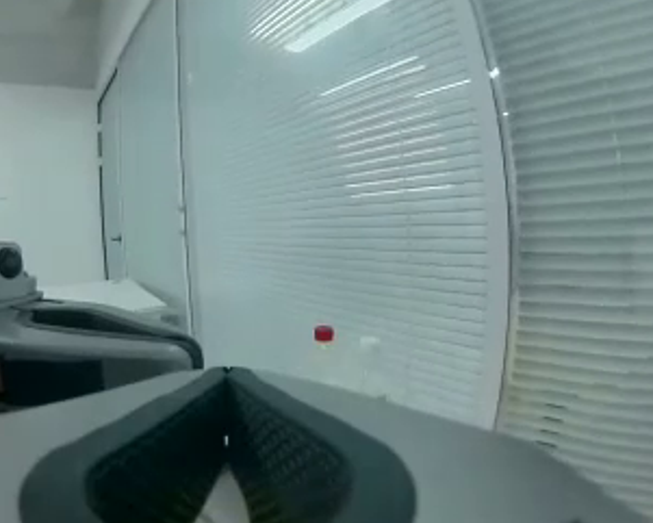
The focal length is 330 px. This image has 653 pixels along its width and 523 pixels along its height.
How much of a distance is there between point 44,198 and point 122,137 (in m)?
1.287

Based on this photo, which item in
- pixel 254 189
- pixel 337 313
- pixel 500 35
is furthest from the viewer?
pixel 254 189

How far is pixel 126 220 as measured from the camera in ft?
6.316

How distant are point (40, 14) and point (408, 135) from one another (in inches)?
158.36

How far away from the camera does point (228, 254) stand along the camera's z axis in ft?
3.521

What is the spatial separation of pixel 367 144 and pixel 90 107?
3.306 m

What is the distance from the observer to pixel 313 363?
586 millimetres

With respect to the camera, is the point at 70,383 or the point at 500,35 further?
the point at 500,35

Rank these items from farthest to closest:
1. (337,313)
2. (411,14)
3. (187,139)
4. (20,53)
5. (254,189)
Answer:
(20,53) > (187,139) > (254,189) > (337,313) > (411,14)

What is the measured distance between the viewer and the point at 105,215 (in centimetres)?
253.5

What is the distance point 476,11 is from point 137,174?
1.818 metres

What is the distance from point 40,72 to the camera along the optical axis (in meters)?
2.040

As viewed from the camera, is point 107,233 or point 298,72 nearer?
point 298,72

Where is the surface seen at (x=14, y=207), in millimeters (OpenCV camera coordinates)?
(-2768, -404, 2032)

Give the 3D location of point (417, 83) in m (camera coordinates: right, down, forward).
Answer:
(0.183, -0.318, 0.566)

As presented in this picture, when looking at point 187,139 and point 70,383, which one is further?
point 187,139

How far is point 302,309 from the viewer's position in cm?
87.5

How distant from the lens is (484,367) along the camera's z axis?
0.570 meters

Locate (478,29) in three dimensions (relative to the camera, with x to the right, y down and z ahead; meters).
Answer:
(0.278, -0.366, 0.470)

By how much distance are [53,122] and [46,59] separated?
2.403 ft

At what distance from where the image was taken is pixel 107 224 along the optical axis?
2.512 meters

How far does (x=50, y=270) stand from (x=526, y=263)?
3.359m

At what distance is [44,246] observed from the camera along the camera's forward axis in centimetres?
227.4
